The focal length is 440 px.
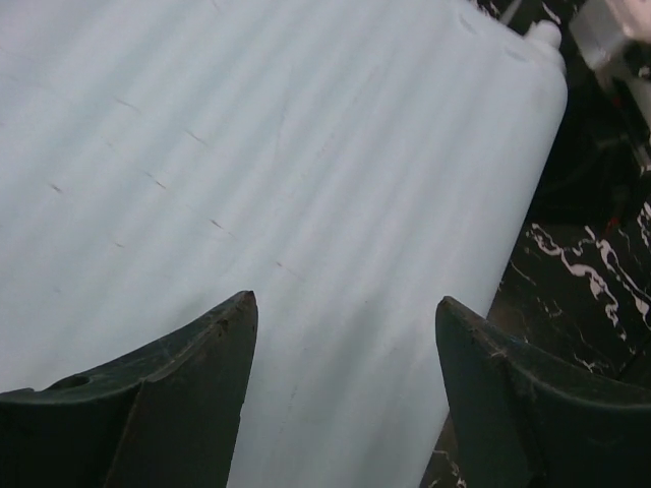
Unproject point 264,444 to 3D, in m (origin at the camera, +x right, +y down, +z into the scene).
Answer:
(-0.021, 0.072, 0.157)

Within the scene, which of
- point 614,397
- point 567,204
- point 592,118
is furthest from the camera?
point 567,204

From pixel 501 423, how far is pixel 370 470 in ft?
0.32

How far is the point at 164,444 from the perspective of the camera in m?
0.08

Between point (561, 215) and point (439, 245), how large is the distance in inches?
7.22

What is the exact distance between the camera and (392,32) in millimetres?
214

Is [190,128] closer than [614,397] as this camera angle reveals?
No

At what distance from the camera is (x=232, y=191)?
0.18 meters

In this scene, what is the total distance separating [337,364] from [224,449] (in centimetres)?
6.3

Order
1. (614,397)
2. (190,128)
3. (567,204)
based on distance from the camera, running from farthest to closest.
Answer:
1. (567,204)
2. (190,128)
3. (614,397)

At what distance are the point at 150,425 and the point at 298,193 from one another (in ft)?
0.40

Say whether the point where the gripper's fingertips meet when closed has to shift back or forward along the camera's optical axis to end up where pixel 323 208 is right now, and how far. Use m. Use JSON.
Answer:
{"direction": "forward", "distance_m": 0.035}

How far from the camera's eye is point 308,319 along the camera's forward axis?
17.1 cm

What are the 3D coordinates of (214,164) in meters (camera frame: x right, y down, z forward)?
(-0.045, -0.032, 0.180)

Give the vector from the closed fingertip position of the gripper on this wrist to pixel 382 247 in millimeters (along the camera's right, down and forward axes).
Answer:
(18, -18, 36)

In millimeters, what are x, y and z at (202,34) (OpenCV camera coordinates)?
(-53, -92, 195)

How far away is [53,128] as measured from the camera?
0.17m

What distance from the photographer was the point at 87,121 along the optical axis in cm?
17.5

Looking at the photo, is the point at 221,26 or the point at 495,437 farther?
the point at 221,26

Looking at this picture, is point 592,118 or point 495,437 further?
point 592,118

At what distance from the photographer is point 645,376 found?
1.489 ft

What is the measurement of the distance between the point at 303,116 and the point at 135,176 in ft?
0.24

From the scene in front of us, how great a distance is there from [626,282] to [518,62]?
1.226 feet

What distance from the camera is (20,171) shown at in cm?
16.6

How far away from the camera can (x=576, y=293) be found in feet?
1.52

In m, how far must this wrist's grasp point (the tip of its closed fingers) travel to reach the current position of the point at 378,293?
0.03

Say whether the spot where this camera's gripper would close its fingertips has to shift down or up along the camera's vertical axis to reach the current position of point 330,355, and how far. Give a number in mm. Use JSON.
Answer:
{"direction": "down", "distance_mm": 24}
